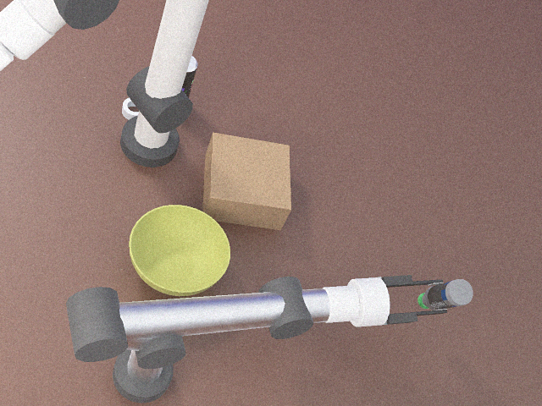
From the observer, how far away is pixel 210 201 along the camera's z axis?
1.510m

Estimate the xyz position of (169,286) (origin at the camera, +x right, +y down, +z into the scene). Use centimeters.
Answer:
(-18.6, 15.3, 144.6)

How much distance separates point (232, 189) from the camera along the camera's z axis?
1523mm

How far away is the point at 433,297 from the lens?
4.653 feet

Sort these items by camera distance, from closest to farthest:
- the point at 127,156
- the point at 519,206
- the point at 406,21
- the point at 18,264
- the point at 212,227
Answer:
1. the point at 18,264
2. the point at 212,227
3. the point at 127,156
4. the point at 519,206
5. the point at 406,21

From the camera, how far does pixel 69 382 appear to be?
1.302 meters

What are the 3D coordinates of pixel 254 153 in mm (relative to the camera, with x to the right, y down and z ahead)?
(-33, -100, 1590)

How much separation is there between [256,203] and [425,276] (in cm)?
39.5

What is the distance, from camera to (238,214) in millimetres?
1546

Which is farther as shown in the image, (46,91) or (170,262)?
(46,91)

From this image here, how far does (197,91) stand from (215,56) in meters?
0.127

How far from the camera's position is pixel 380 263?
1615 mm

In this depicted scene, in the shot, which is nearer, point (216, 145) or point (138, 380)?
point (138, 380)

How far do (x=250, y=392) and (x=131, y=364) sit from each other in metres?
0.228

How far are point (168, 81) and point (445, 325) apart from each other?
28.45 inches

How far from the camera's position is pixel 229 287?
1.487 m

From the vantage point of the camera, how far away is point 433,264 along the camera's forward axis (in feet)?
5.418

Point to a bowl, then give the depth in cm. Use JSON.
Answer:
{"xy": [179, 249], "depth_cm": 149.9}
